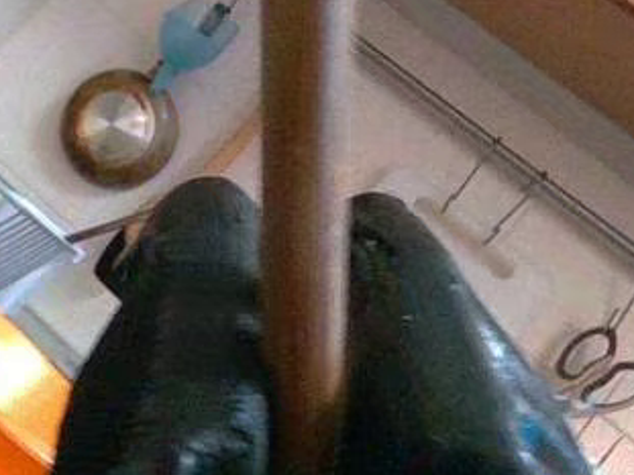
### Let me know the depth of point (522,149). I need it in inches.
39 inches

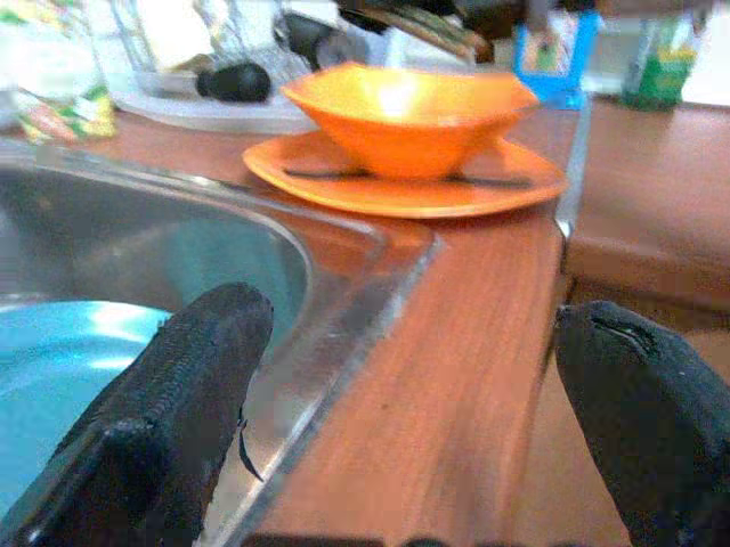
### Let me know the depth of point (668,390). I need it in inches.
3 inches

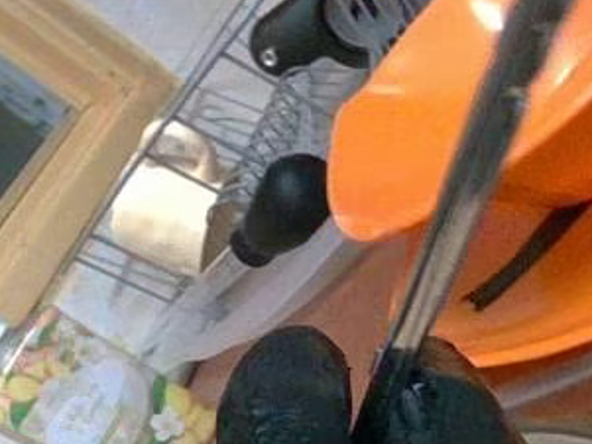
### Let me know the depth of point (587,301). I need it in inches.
9 inches

